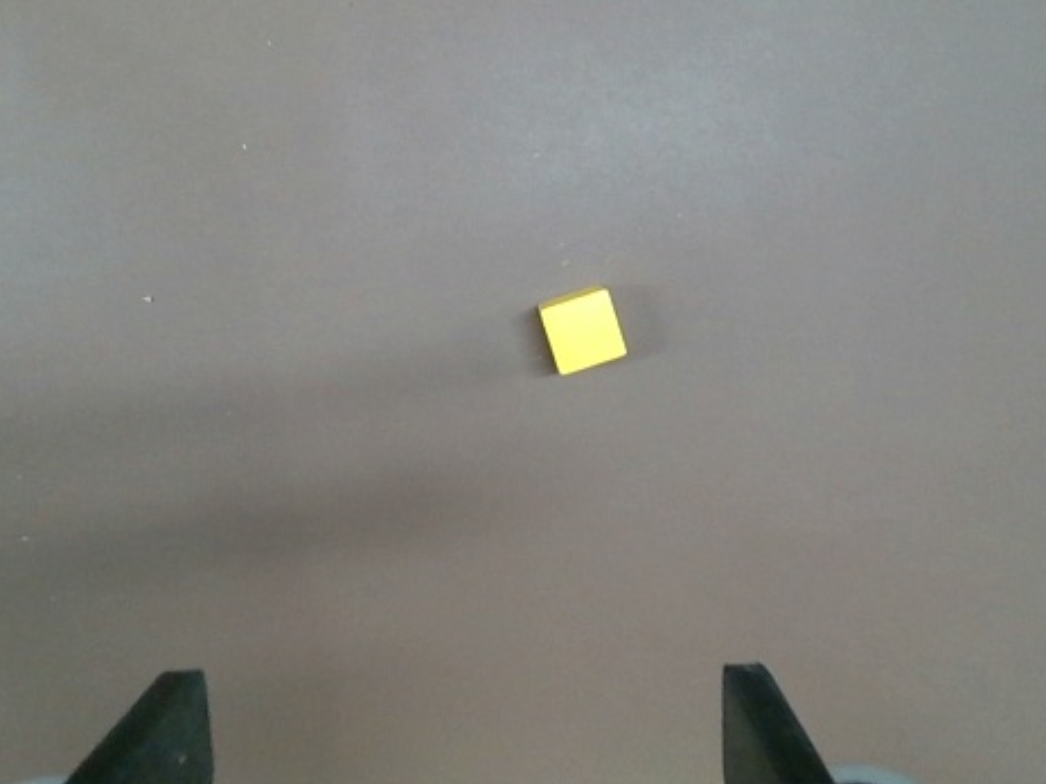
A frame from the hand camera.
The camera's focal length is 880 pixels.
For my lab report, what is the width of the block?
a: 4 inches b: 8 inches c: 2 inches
c
